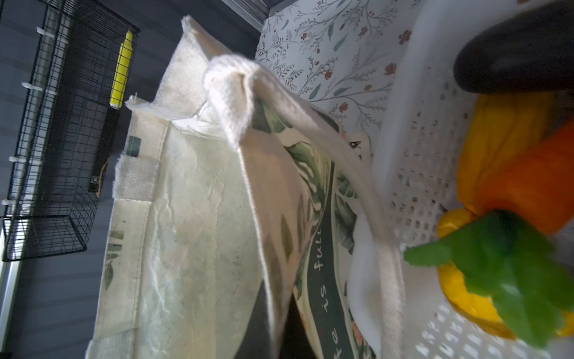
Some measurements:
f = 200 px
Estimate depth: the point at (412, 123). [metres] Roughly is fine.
The point at (412, 123) appears at a camera distance of 0.17 m.
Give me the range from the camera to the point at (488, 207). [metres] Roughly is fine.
The z-distance from the camera to the point at (488, 207) is 0.14 m.
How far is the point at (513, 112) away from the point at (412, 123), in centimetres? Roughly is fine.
The 3D distance between the point at (513, 112) and the point at (412, 123) comes to 7 cm.
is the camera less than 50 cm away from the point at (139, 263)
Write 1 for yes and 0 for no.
1
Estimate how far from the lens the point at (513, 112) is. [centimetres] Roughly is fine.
The point at (513, 112) sits 15 cm from the camera.
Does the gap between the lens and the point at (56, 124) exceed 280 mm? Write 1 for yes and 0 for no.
1
